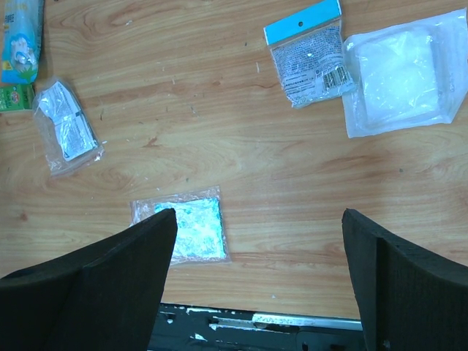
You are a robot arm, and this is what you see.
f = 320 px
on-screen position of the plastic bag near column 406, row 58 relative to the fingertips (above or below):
above
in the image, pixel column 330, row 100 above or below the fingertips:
above
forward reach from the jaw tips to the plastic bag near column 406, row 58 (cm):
16.9
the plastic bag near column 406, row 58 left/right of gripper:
right
